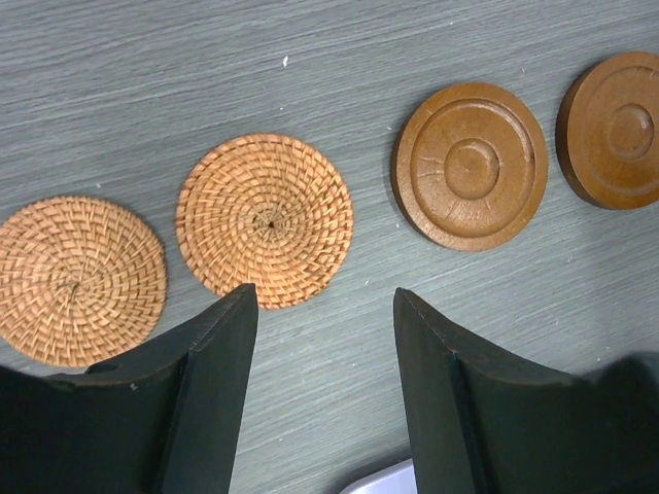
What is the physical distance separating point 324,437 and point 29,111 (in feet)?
0.873

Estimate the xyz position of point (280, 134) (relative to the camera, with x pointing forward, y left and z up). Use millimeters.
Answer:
(244, 30, 69)

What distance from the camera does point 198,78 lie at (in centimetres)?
23.4

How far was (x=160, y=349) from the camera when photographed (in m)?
0.085

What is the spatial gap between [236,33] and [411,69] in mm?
110

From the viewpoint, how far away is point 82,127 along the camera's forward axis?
225mm

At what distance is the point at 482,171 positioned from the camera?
10.62 inches

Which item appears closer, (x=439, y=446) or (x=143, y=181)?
(x=439, y=446)

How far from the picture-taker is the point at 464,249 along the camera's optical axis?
0.268 m

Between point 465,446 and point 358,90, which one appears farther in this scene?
point 358,90

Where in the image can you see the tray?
(381,482)

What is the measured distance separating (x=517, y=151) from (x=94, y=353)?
29.5 cm

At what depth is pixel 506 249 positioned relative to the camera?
0.939ft

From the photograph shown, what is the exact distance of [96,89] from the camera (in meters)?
0.224

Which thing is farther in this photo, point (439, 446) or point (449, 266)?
point (449, 266)

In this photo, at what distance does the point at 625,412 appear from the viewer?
3.8 cm

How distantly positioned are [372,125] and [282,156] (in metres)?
0.062

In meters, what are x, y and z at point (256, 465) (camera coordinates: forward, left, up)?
(0.267, 0.049, -0.145)
